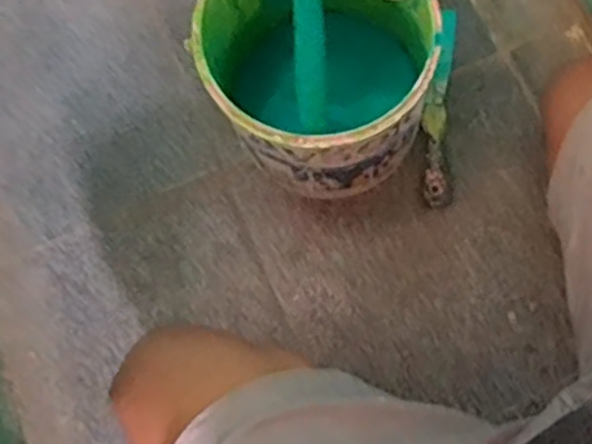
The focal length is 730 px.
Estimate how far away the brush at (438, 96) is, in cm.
72.0
